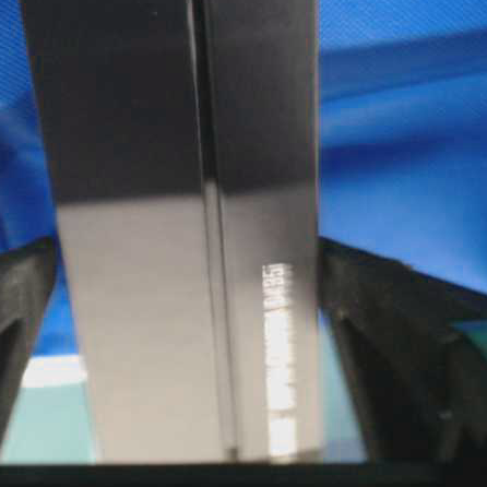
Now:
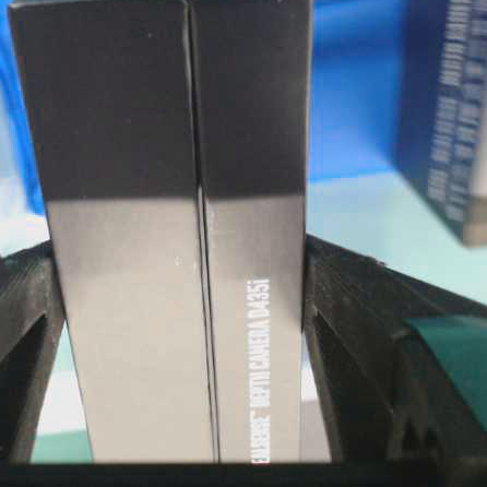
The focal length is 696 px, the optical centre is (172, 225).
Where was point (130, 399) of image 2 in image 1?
out of view
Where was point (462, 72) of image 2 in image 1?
out of view
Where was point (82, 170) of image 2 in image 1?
moved
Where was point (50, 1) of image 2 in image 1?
moved
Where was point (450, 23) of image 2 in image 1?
out of view
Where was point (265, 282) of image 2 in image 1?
moved
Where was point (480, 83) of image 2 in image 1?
out of view
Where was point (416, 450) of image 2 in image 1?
on the gripper
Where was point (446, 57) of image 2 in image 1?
out of view
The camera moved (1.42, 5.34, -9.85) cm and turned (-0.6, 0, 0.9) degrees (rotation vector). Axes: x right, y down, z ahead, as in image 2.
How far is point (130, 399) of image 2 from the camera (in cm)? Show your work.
In image 1: out of view, so can't triangulate
Estimated depth ≈ 16.1 cm
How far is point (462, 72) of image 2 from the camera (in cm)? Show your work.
In image 1: out of view, so can't triangulate
Estimated depth ≈ 27.0 cm
